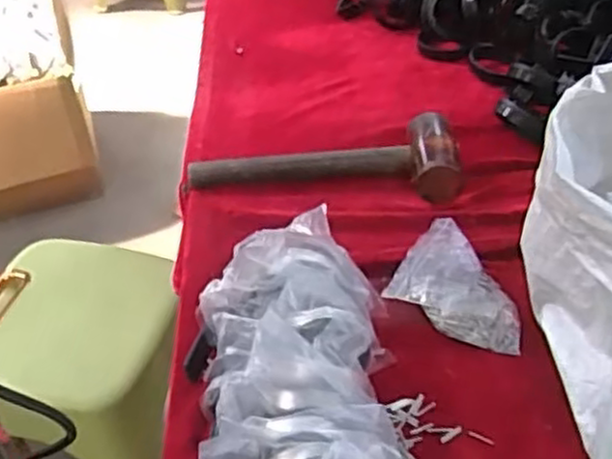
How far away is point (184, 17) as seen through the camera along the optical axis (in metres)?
2.834

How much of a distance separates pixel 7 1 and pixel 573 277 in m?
1.796

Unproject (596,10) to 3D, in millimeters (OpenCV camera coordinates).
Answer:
(365, -276, 912)

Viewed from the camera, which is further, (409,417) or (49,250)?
(49,250)

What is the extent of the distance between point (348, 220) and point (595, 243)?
0.899ft

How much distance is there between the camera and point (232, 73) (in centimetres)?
100.6

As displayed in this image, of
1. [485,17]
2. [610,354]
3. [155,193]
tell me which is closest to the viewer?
[610,354]

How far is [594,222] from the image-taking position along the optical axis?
535mm

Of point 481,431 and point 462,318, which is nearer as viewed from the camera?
point 481,431

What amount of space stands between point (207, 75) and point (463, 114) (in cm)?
35.6

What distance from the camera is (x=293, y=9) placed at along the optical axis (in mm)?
1154

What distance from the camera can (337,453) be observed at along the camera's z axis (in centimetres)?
46.6

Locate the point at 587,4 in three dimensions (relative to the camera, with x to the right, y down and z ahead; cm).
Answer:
(36.4, -29.2, 93.9)

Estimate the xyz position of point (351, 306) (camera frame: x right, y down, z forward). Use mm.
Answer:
(36, 62, 584)

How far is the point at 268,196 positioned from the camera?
0.794m

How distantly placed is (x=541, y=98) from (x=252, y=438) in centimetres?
59.7

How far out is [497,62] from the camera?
3.188 ft

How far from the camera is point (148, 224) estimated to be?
6.635ft

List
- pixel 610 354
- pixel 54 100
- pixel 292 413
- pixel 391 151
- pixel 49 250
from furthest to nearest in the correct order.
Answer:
pixel 54 100
pixel 49 250
pixel 391 151
pixel 610 354
pixel 292 413

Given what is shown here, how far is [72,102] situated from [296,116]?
0.990 metres

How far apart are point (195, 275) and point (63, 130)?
3.751 feet

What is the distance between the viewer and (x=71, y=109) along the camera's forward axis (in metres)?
1.706

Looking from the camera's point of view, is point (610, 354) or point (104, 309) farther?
point (104, 309)
